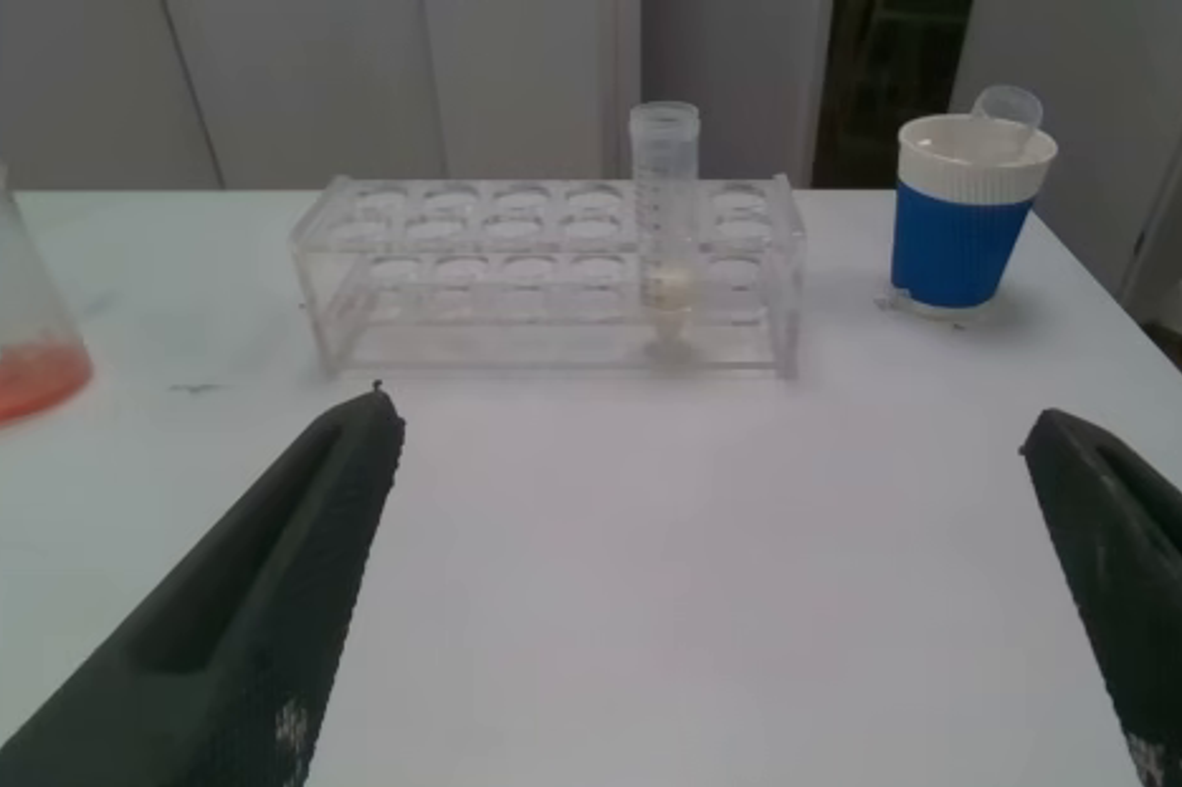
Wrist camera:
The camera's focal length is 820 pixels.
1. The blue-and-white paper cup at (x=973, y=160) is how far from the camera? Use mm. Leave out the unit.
433
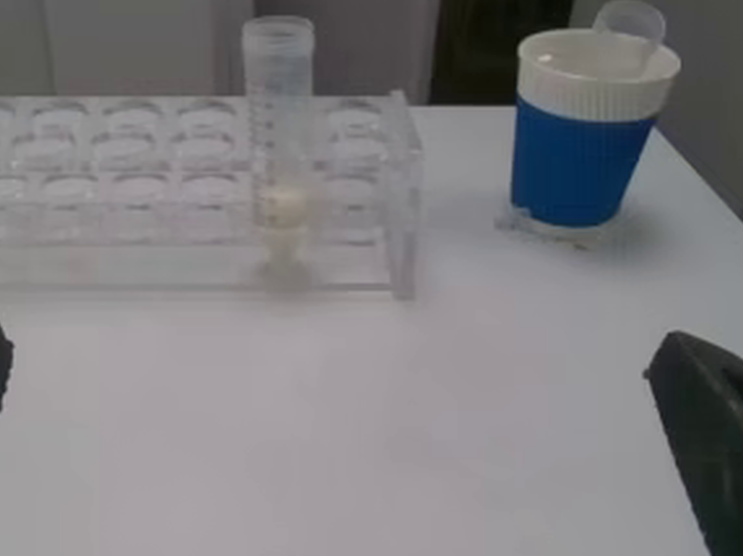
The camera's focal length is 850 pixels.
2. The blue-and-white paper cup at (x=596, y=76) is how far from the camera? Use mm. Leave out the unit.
434
